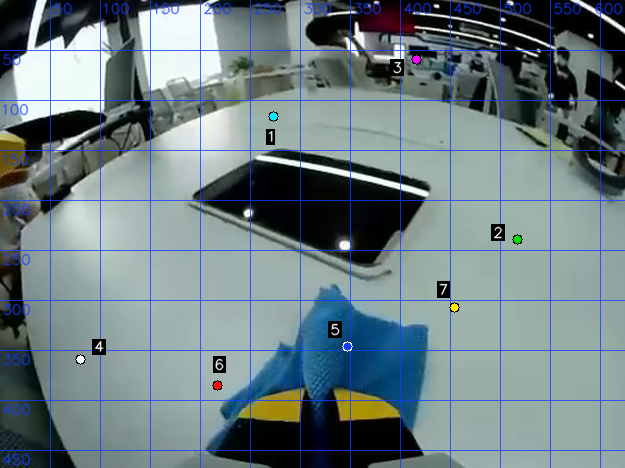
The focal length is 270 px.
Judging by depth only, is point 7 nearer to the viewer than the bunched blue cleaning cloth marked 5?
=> No
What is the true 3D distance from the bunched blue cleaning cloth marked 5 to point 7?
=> 88 mm
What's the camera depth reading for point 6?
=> 125 mm
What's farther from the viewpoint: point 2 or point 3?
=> Point 3
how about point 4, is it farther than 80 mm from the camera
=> Yes
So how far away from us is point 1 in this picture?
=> 627 mm
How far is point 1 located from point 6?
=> 631 mm
